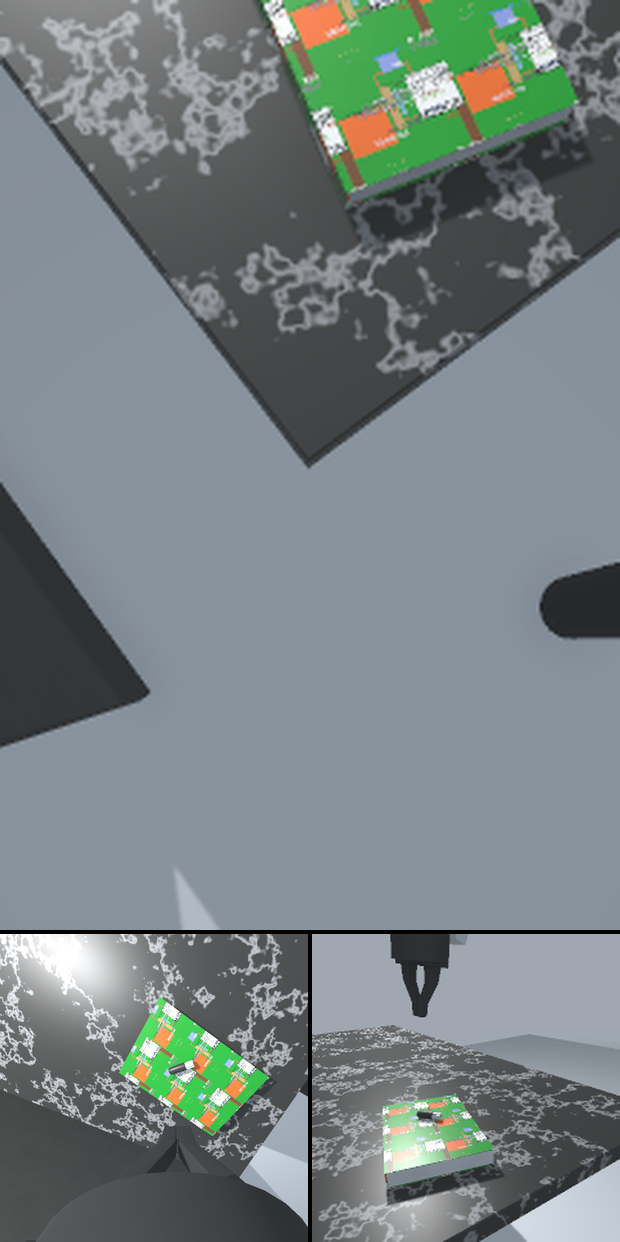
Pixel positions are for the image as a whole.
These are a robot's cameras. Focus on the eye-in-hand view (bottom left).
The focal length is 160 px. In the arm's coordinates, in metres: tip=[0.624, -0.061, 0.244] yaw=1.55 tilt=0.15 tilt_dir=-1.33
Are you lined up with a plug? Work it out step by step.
Plug: at (181, 1067)
Where the gripper would land: (191, 1073)
Gap right in the picture ≈ -0.018 m
Gap up in the picture ≈ 0.014 m
Picture right, in the arm's axes = (cos(yaw), sin(yaw)) = (cos(1.55), sin(1.55)) = (0.021, 1.000)
Picture up, in the arm's axes = (-sin(yaw), cos(yaw)) = (-1.000, 0.021)
Move = gap right × picture right + gap up × picture up = -0.018 × (0.021, 1.000) + 0.014 × (-1.000, 0.021) = (-0.014, -0.018) m
Goal = tip + move = (0.624, -0.061) + (-0.014, -0.018) = (0.610, -0.079) m
Length of the move = √((-0.014)² + (-0.018)²) = 0.023 m
Lined up (within 0.02 m)? 0.023 ≥ 0.02, so no
